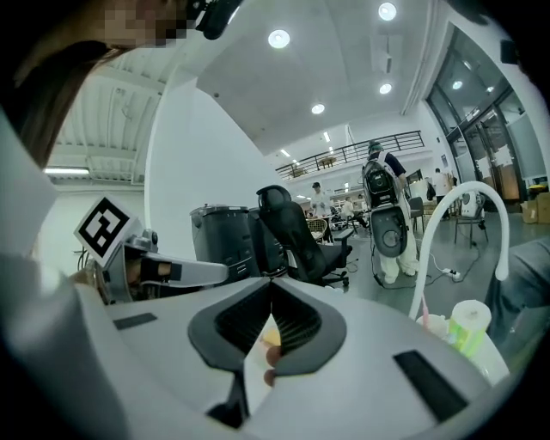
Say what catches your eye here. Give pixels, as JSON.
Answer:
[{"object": "soap", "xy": [270, 336]}]

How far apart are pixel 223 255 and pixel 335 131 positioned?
6796 millimetres

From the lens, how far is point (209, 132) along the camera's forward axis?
5.828 feet

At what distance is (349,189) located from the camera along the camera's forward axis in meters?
5.291

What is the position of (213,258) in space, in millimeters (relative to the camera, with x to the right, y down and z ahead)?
(-519, 358, 1029)

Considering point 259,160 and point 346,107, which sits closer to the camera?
point 259,160

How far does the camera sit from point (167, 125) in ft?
2.010

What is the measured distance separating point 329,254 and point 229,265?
88.7 centimetres

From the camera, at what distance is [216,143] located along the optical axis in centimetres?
185.5

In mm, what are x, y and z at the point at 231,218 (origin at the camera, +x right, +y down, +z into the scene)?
(-407, 20, 1211)

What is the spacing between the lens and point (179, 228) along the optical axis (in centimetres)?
66.4

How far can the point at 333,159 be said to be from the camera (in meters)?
5.359

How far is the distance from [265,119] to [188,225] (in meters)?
5.961

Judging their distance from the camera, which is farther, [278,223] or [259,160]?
[259,160]

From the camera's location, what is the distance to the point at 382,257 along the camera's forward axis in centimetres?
106.2

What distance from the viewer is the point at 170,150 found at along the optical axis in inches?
25.57

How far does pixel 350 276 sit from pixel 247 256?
1257 mm

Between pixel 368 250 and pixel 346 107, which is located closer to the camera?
pixel 368 250
